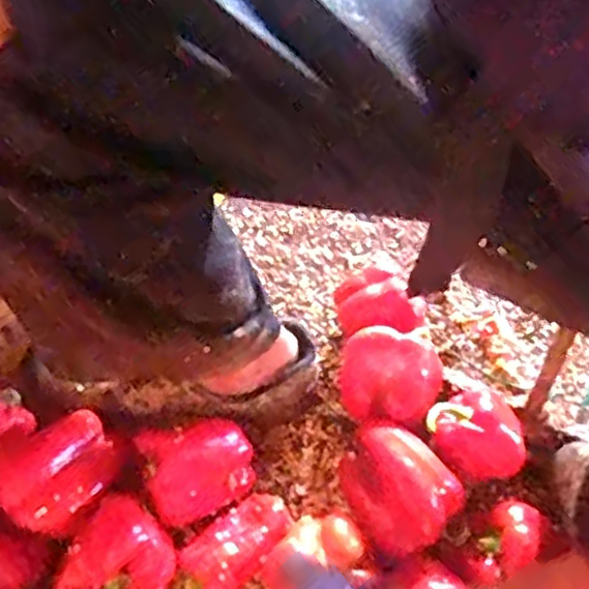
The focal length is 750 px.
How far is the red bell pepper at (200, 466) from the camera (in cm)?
63.1
